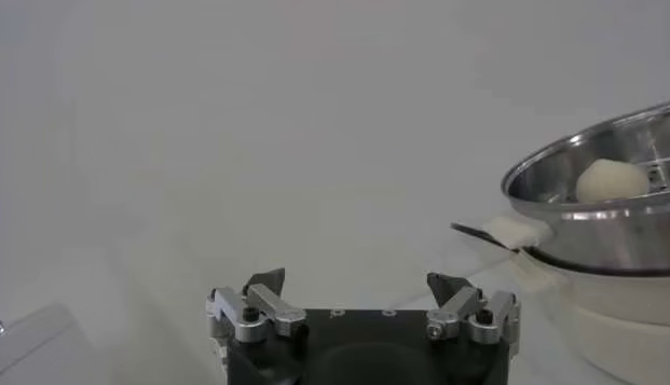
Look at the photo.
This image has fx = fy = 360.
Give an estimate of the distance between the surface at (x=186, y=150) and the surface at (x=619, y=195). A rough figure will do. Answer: Somewhere around 678 mm.
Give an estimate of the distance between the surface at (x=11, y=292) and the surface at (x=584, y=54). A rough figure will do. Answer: Somewhere around 1226 mm.
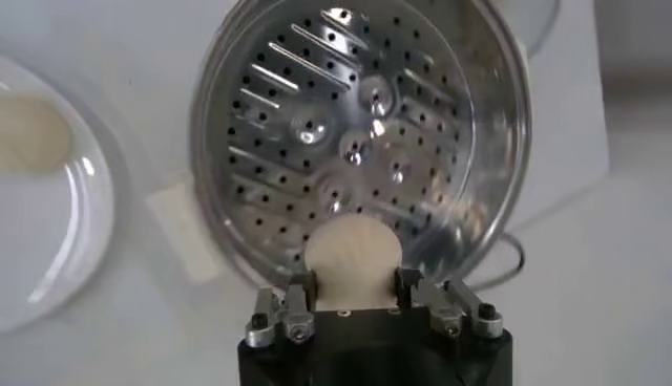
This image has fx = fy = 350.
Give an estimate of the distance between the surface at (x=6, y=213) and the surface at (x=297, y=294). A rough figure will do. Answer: Somewhere around 401 mm.
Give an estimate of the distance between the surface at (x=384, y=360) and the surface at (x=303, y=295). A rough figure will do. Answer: Somewhere around 68 mm.
